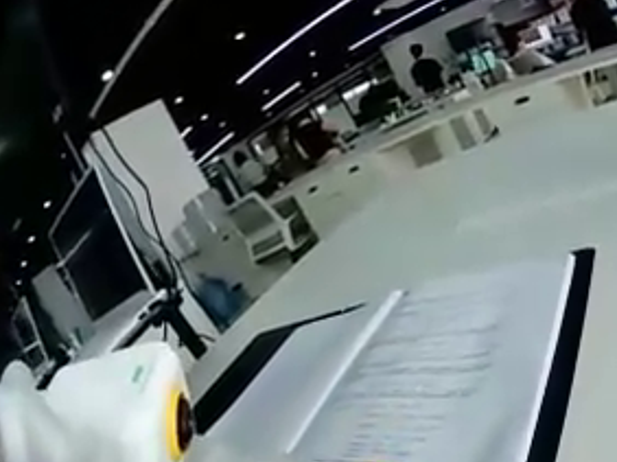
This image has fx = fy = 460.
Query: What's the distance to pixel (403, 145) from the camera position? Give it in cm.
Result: 306.4 cm
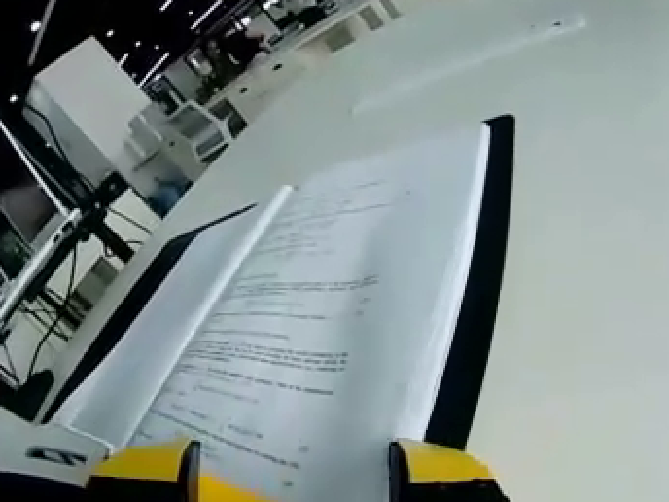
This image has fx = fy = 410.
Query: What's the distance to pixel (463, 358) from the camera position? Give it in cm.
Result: 14.5 cm
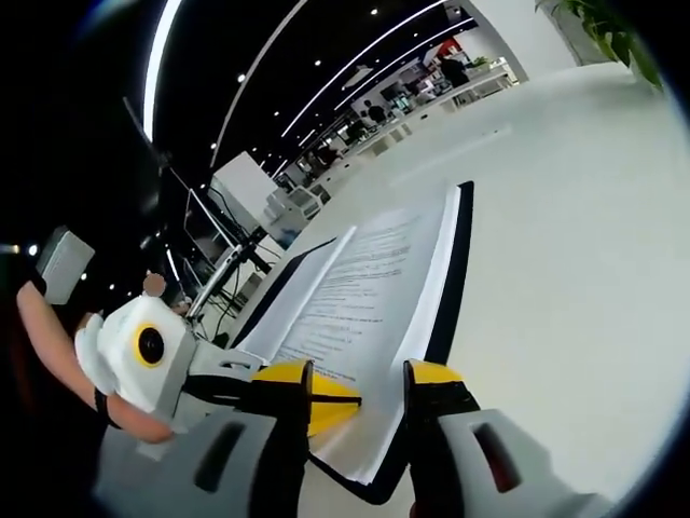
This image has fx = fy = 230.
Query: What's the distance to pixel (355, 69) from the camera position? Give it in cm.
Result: 415.1 cm
